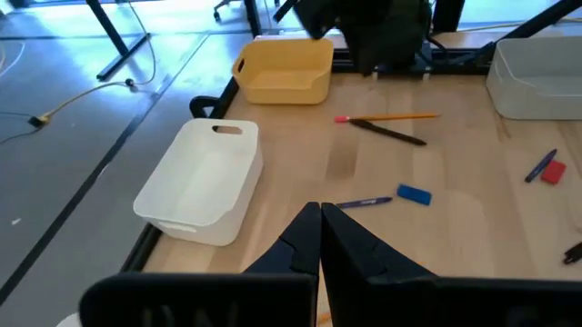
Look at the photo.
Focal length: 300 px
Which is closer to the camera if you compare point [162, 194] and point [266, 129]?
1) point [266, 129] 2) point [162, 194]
2
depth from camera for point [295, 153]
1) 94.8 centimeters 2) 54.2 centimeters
2
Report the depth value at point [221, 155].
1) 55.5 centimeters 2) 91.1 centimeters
1
